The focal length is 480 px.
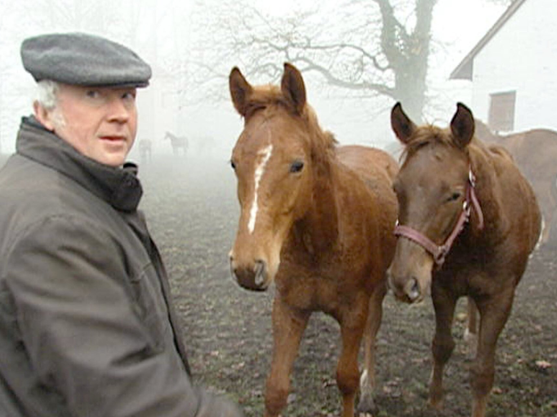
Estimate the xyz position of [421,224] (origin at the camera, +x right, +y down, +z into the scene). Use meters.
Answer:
(0.80, 0.09, 2.72)

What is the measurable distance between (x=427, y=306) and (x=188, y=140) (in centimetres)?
3839

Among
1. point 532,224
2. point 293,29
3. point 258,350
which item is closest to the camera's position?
point 532,224

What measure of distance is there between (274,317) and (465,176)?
4.73 feet

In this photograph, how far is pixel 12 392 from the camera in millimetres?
1272

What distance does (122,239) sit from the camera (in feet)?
4.36

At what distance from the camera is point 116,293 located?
1.18 meters

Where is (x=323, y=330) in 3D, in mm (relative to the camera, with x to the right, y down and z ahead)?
(468, 1276, 5024)

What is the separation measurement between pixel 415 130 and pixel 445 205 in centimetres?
57

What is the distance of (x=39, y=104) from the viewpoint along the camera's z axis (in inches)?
56.2

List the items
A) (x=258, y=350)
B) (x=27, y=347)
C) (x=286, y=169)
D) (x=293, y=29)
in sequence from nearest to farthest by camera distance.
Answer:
(x=27, y=347) → (x=286, y=169) → (x=258, y=350) → (x=293, y=29)

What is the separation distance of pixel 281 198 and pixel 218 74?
56.7 ft

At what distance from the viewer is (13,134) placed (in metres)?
50.9

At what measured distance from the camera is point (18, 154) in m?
1.41

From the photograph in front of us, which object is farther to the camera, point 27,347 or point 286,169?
point 286,169

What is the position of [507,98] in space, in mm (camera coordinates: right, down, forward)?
(8543, -4099, 18016)

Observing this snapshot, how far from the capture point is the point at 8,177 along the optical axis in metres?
1.30

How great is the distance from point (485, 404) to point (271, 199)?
224cm

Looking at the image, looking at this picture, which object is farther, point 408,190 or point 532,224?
point 532,224

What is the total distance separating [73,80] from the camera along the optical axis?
1.35 m

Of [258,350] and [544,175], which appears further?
[544,175]

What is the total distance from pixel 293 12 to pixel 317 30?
3.69ft

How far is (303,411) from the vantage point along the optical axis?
356 cm
